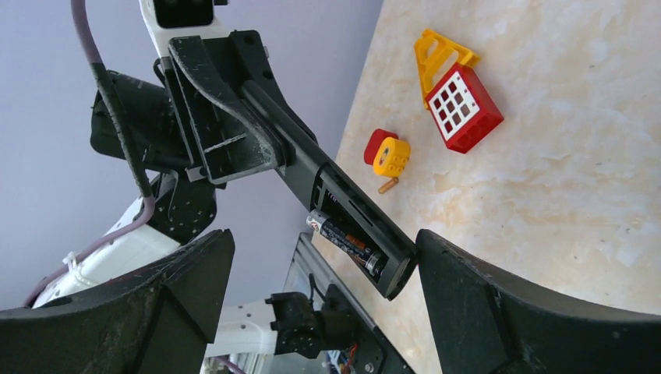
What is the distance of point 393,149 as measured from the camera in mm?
514

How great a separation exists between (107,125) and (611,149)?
0.42 meters

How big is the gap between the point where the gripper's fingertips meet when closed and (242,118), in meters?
0.09

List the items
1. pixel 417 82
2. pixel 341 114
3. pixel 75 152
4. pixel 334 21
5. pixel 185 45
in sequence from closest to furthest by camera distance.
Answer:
pixel 185 45 < pixel 417 82 < pixel 75 152 < pixel 334 21 < pixel 341 114

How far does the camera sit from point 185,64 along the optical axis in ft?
0.70

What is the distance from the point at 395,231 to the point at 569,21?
349 millimetres

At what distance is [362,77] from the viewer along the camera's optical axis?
704 mm

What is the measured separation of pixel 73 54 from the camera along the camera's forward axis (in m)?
0.56

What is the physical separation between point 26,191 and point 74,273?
0.38m

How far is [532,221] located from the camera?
33.7cm

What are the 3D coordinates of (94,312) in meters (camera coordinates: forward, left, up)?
(0.062, 0.044, -0.023)

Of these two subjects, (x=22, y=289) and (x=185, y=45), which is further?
(x=22, y=289)

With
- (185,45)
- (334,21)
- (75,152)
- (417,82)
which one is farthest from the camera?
(334,21)

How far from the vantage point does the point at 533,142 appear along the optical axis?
35.1 centimetres

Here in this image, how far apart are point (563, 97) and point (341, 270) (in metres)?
0.45

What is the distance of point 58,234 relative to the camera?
2.066 feet

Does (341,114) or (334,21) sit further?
(341,114)

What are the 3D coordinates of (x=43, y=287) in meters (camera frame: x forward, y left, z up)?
(0.380, 0.328, -0.112)

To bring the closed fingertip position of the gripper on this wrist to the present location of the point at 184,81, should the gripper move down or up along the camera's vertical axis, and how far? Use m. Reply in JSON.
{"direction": "up", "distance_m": 0.092}

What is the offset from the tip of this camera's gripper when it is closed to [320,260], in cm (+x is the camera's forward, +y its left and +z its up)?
(57.6, 1.7, -13.3)

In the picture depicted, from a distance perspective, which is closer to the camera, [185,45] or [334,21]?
[185,45]

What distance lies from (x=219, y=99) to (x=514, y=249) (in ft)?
1.05

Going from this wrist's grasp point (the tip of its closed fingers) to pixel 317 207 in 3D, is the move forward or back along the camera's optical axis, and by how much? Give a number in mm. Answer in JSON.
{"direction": "forward", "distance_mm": 25}

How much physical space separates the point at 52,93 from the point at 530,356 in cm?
74.5

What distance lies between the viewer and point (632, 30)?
0.29 meters

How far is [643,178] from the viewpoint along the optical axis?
265 millimetres

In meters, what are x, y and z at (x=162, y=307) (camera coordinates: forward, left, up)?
(0.087, 0.044, -0.031)
